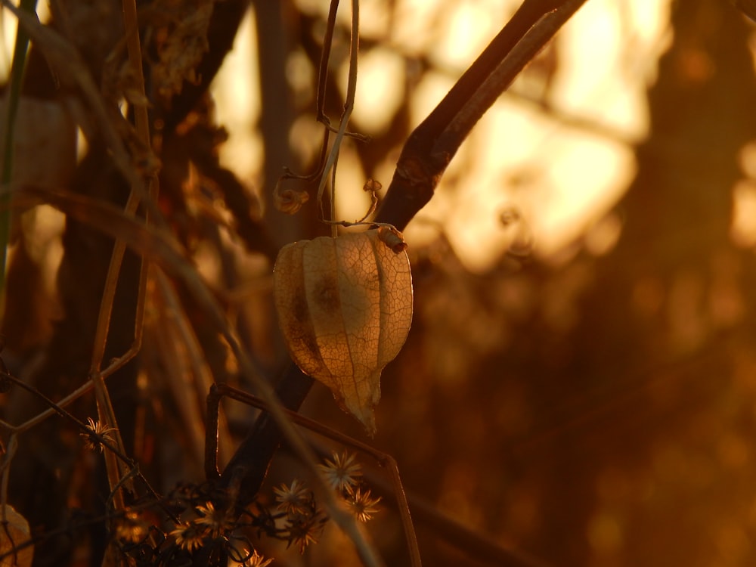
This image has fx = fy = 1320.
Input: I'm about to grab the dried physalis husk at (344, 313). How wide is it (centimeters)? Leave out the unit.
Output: 2.5
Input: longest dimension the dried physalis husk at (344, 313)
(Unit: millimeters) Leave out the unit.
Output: 38
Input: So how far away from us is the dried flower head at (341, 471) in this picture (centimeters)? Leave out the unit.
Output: 25.2
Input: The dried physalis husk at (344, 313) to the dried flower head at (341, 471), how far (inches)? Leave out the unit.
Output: 1.2
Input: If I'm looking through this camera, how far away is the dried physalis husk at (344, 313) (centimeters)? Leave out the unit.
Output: 25.5
